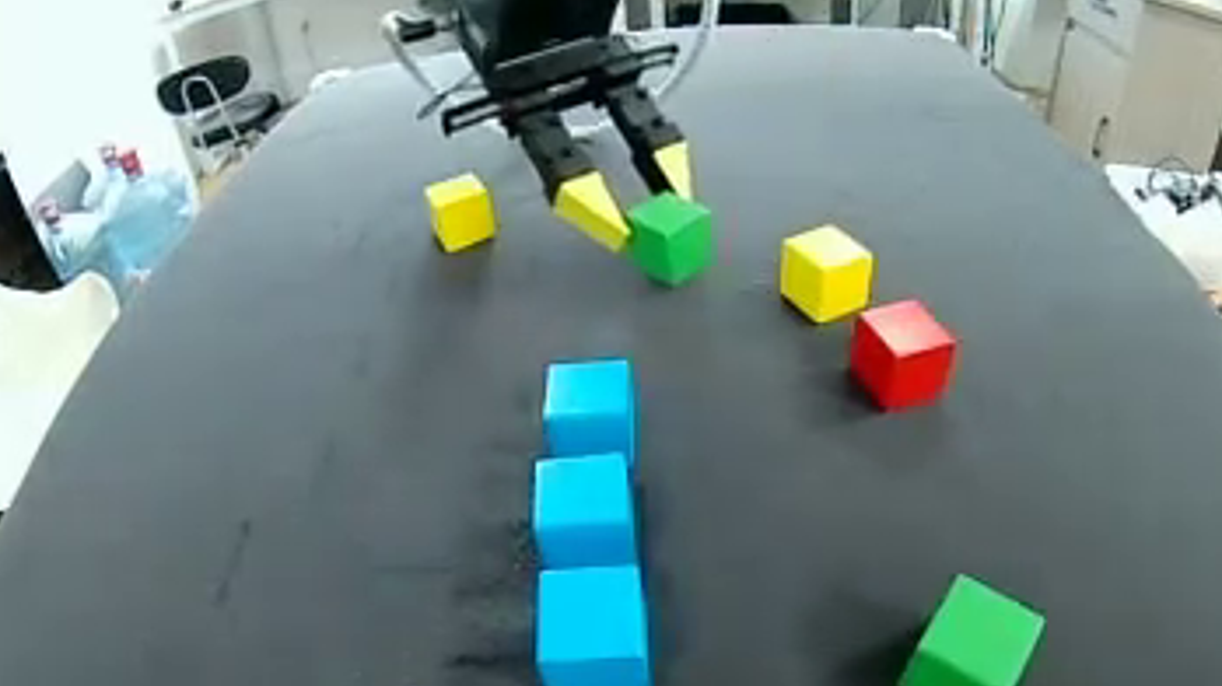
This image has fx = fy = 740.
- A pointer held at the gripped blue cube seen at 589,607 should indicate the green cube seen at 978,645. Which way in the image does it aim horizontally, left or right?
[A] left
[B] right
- [B]
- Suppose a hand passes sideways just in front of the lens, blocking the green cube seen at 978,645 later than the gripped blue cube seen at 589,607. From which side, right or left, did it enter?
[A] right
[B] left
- [B]
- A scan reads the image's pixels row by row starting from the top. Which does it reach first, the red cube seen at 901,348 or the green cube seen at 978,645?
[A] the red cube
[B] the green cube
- [A]
